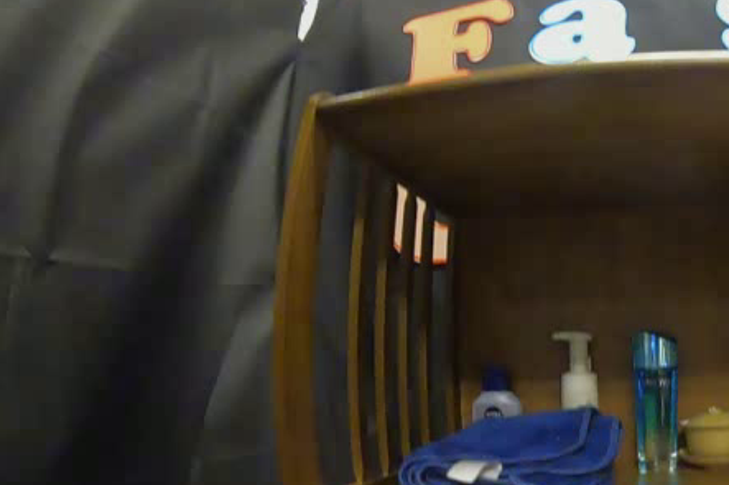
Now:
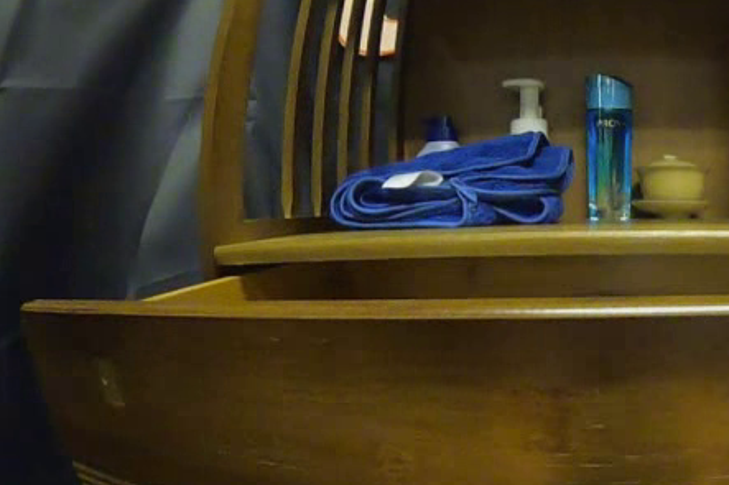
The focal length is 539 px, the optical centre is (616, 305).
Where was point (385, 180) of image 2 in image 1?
[449, 466]
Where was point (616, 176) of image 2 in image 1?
[662, 432]
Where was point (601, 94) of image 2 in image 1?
[647, 352]
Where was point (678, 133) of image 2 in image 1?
[721, 378]
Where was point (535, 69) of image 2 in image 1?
[582, 315]
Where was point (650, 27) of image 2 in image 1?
[692, 263]
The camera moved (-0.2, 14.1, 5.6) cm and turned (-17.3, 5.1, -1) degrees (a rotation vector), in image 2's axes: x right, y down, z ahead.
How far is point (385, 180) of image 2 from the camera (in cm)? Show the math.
Same point in image 1: (449, 466)
Lens distortion: too large to triangulate
Estimated depth ≈ 40.0 cm
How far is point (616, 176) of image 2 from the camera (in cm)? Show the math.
Same point in image 1: (662, 432)
Lens distortion: too large to triangulate
Estimated depth ≈ 59.4 cm
